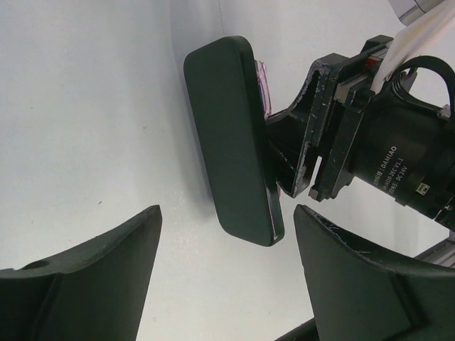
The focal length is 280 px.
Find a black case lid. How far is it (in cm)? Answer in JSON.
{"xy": [231, 142], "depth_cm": 21.5}
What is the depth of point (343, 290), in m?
0.086
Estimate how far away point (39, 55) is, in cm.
18.8
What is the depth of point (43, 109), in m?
0.193
